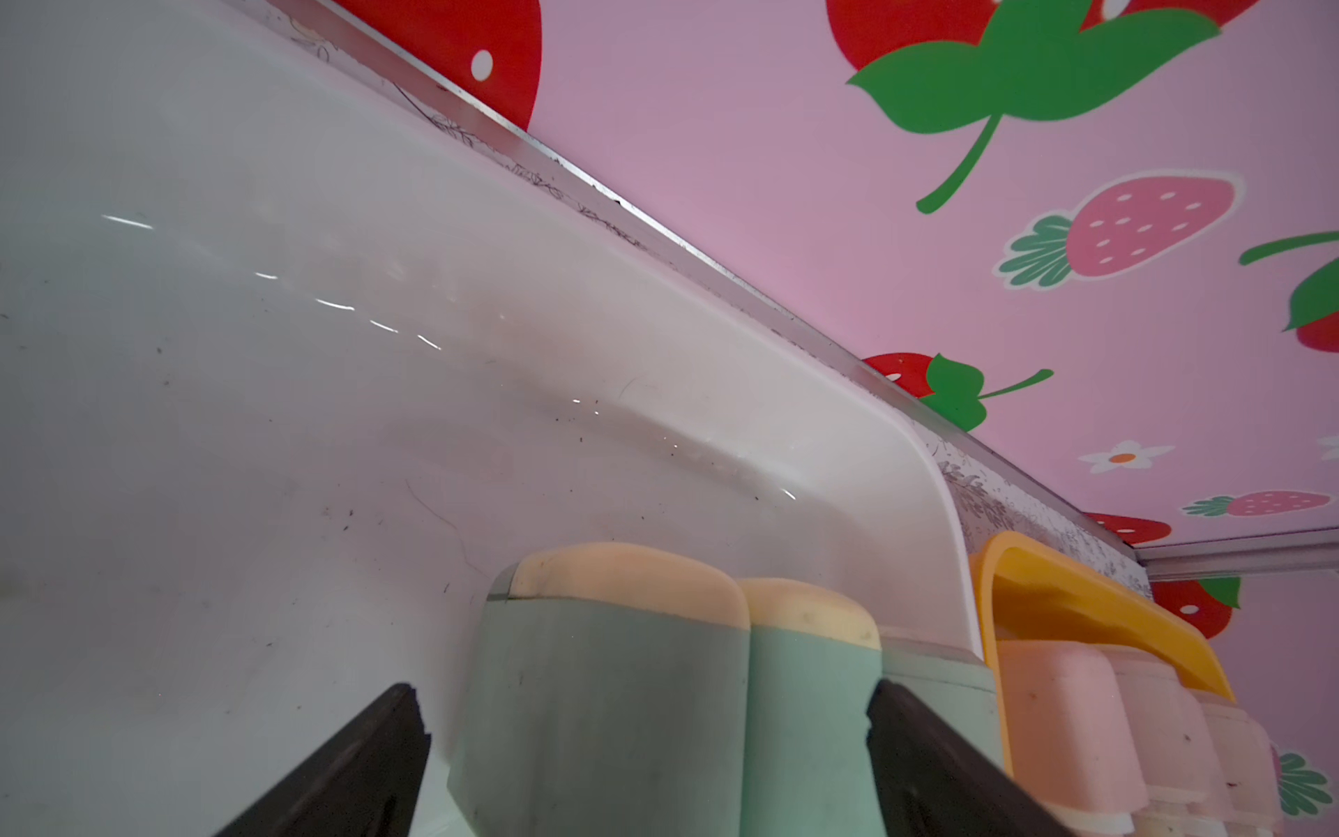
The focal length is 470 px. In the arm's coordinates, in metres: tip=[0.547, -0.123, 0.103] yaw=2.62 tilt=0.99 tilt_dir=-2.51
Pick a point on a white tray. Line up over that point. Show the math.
White tray: at (281, 475)
Where the gripper would land: (632, 695)
Gap right in the picture ≈ -0.082 m
Gap up in the picture ≈ 0.056 m
Picture right, in the arm's axes = (cos(yaw), sin(yaw)) = (cos(2.62), sin(2.62)) = (-0.867, 0.498)
Picture up, in the arm's axes = (-sin(yaw), cos(yaw)) = (-0.498, -0.867)
Move = gap right × picture right + gap up × picture up = -0.082 × (-0.867, 0.498) + 0.056 × (-0.498, -0.867) = (0.043, -0.089) m
New position = tip + move = (0.547, -0.123) + (0.043, -0.089) = (0.590, -0.212) m
Length of the move = √(0.043² + (-0.089)²) = 0.099 m
Lined up before moving (within 0.02 m)? 0.099 ≥ 0.02, so no
